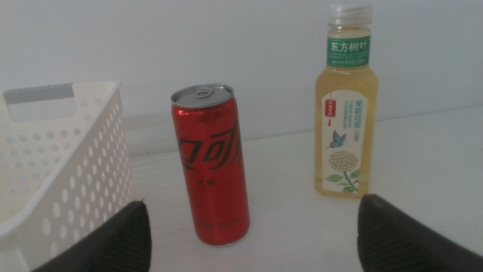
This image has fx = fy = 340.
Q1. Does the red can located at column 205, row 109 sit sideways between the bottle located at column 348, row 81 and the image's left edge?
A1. Yes

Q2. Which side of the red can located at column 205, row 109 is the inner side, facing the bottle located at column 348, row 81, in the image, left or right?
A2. Right

